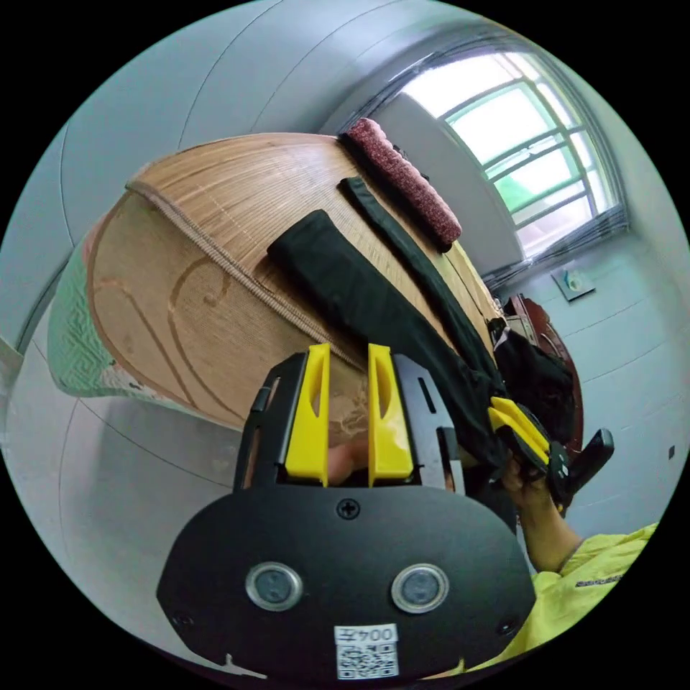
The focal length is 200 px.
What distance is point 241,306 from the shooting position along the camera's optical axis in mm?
171

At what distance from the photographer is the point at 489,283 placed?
2304mm

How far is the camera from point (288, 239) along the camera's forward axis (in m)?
0.18

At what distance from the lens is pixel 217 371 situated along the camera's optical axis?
0.628 feet

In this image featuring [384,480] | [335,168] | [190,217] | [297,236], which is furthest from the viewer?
[335,168]

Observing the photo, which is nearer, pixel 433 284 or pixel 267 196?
pixel 267 196

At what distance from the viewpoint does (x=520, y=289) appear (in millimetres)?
2145

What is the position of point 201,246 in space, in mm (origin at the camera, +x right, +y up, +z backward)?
(-122, 88, -131)

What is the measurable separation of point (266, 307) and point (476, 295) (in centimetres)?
128.9

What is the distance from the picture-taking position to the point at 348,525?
42 millimetres

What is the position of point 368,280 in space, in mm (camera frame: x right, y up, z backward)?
(28, 93, -259)

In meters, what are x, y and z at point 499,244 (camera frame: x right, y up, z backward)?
(1.919, 1.342, -1.920)

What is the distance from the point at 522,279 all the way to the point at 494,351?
2.23 meters

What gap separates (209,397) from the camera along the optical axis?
8.13 inches

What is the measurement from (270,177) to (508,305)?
9.418 ft

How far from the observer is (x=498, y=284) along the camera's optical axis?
2259 mm

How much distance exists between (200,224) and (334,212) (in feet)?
0.80

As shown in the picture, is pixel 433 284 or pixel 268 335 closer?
pixel 268 335

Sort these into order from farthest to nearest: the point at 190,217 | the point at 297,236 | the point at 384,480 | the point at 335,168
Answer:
1. the point at 335,168
2. the point at 297,236
3. the point at 190,217
4. the point at 384,480

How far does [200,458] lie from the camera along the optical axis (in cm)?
50.2

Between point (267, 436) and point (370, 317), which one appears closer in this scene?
point (267, 436)

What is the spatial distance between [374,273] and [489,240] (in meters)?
2.69

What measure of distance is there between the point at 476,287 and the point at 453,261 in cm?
53.4
